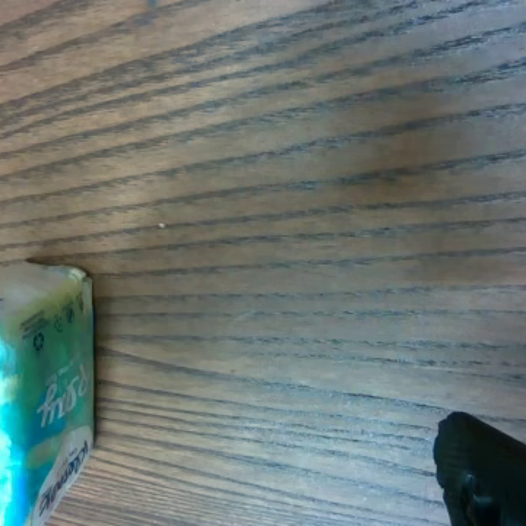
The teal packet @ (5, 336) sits 12 cm from the camera.
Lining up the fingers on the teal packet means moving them 5 cm to the left and 1 cm up.
